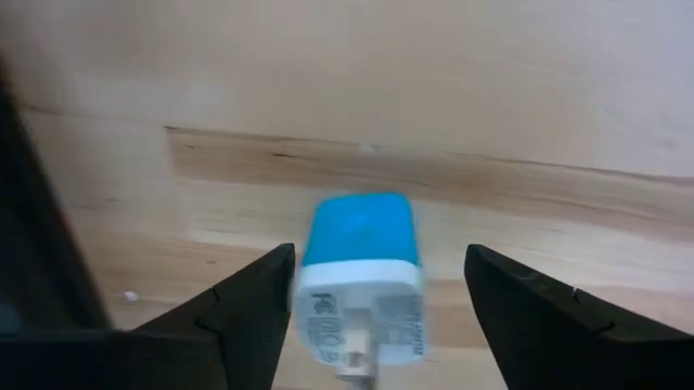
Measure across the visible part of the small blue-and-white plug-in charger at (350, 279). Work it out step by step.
Actual size ≈ 3.0 cm
Opposite edges: (296, 282), (422, 277)
Size in the image = √((422 − 296)² + (282 − 277)²) = 126 px
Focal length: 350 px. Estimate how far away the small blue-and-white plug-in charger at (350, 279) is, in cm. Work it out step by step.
Distance = focal length × actual size ÷ size in the image = 350 × 3.0 ÷ 126 = 8.3 cm
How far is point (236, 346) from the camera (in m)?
0.065
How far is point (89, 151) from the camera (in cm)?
11.3
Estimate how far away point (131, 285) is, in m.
0.149
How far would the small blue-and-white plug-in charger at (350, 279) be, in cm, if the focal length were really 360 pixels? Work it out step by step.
Distance = focal length × actual size ÷ size in the image = 360 × 3.0 ÷ 126 = 8.6 cm
